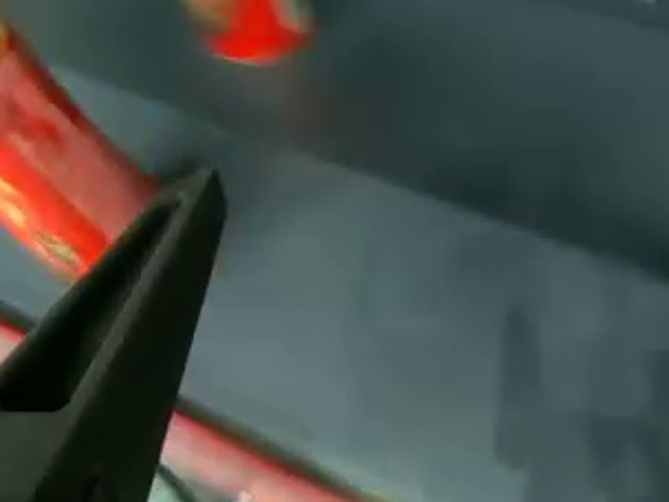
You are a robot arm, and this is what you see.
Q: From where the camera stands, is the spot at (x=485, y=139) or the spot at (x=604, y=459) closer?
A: The spot at (x=604, y=459).
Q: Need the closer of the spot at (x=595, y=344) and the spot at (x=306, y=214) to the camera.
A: The spot at (x=595, y=344).
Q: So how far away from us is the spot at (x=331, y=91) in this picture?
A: 426 millimetres.
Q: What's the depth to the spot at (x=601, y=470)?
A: 287 millimetres.
